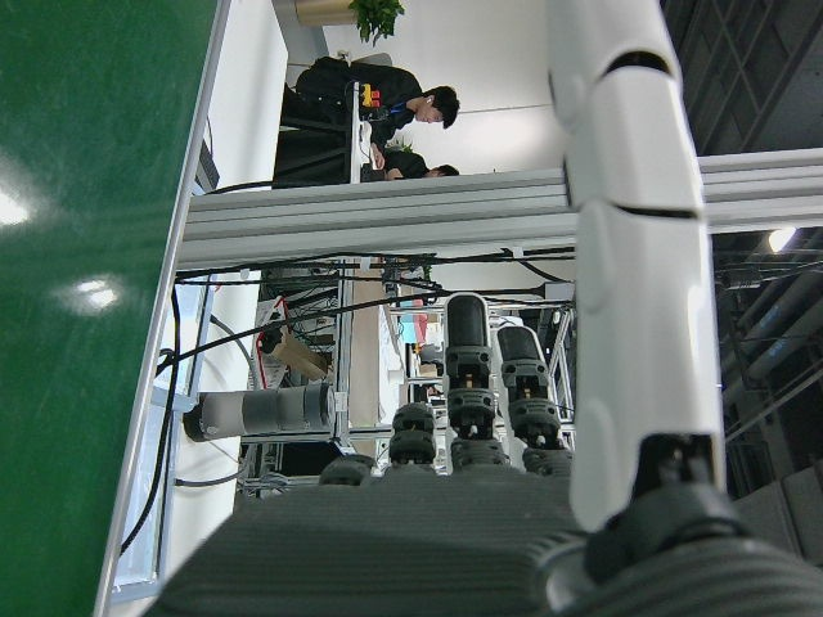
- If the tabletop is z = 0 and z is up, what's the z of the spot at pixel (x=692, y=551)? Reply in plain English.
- Its height is 0.174m.
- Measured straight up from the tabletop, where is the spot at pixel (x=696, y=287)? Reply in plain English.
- It's 0.179m up.
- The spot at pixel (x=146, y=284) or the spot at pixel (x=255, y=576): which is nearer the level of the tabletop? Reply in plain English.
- It's the spot at pixel (x=146, y=284).
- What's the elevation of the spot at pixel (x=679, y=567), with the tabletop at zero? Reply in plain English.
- Its height is 0.172m.
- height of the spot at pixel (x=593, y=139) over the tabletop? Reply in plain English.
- It's 0.170m up.
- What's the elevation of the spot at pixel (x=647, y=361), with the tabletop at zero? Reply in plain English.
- Its height is 0.172m.
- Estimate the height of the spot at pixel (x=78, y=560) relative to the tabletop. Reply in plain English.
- It's 0.000m up.
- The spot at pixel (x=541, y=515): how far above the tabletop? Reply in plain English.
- Its height is 0.162m.
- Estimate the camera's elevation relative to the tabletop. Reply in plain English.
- The camera is at 0.151m.
